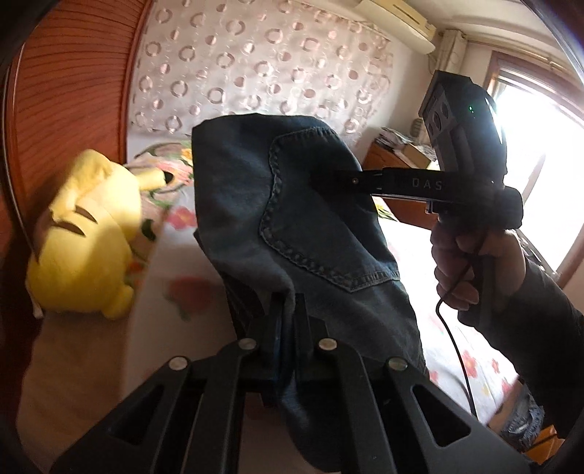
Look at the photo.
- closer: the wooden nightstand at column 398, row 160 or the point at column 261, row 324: point at column 261, row 324
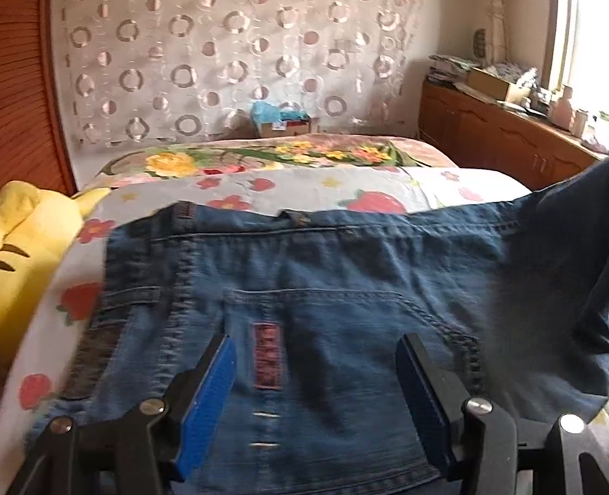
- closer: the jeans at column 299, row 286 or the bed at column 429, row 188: jeans
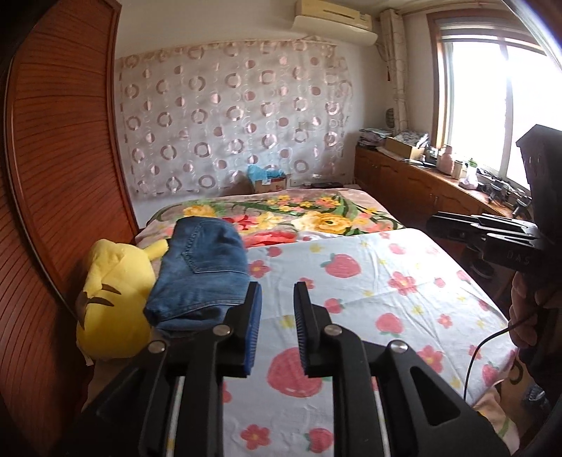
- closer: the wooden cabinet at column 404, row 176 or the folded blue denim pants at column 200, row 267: folded blue denim pants
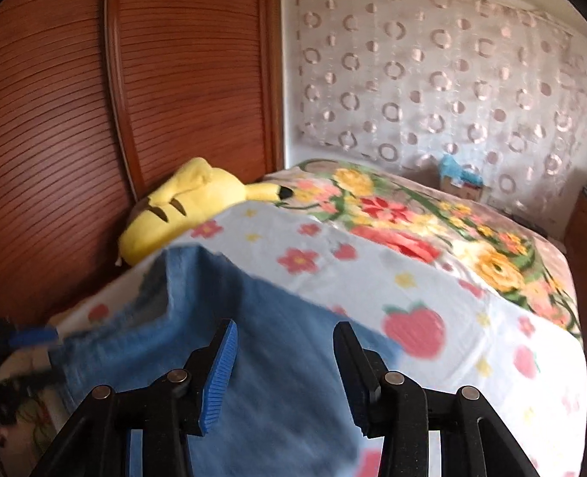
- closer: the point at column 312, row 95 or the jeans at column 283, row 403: jeans at column 283, row 403
